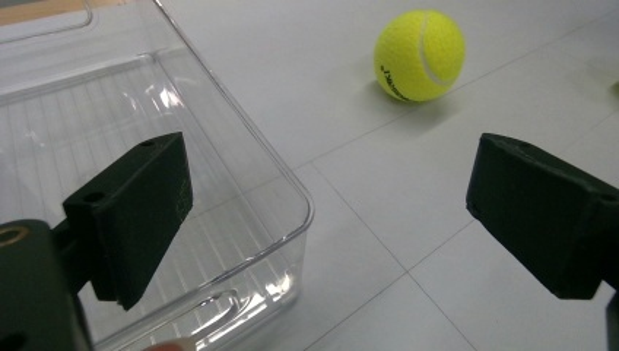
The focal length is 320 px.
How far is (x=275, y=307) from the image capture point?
0.507 ft

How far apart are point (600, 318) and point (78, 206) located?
0.746 feet

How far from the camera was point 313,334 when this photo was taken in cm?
14.9

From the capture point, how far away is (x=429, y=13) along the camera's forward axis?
0.221 meters

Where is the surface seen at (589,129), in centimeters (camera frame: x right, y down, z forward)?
(22.5, -3.7, 25.3)

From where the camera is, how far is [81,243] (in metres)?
0.063

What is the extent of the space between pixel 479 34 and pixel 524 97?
10.7 cm

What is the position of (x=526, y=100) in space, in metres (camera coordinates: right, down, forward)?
(0.188, -0.065, 0.272)

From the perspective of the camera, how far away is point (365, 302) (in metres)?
0.159

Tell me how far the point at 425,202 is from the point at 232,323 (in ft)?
0.431

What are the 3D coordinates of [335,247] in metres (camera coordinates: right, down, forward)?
(0.014, 0.040, 0.177)

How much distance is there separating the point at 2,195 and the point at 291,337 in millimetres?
186

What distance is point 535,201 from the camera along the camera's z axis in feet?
0.235

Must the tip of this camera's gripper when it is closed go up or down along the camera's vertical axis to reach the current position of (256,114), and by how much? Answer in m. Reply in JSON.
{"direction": "up", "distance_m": 0.041}

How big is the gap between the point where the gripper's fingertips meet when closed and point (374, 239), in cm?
9.1

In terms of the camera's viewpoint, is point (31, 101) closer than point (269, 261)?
No

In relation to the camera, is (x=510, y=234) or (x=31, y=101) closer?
(x=510, y=234)

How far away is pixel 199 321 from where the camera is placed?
0.148 metres

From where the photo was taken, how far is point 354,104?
10.04 inches

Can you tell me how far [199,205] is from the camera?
18.8 cm

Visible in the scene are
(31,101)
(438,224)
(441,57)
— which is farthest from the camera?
(31,101)

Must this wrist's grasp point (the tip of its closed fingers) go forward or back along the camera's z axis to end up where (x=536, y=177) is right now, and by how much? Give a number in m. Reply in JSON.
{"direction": "back", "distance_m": 0.037}

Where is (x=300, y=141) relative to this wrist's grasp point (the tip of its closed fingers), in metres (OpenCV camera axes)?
(-0.011, -0.020, 0.118)

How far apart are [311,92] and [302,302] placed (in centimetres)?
16.6

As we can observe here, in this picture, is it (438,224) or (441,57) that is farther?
(441,57)

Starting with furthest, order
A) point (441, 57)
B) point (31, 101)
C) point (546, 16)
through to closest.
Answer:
point (546, 16) > point (31, 101) > point (441, 57)

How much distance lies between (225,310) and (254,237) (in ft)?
0.134
